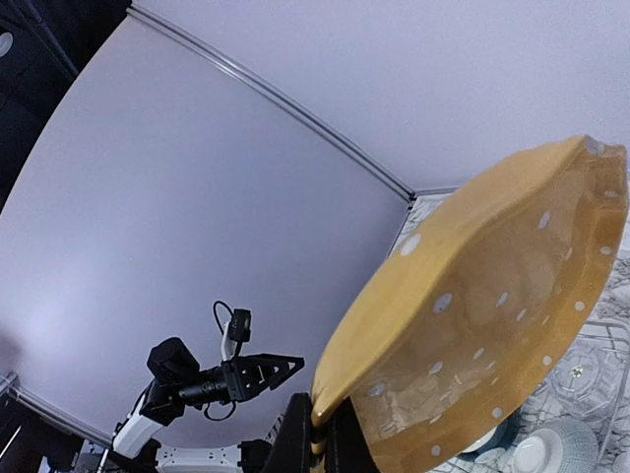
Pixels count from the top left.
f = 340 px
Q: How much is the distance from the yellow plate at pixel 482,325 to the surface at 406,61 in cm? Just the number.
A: 49.0
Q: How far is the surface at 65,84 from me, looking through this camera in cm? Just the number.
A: 224.8
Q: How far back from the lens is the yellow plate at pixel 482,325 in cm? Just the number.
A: 15.4
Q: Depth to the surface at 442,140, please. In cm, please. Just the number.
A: 64.3
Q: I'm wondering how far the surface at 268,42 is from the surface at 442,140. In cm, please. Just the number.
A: 42.5
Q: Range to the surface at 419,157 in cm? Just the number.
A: 75.5
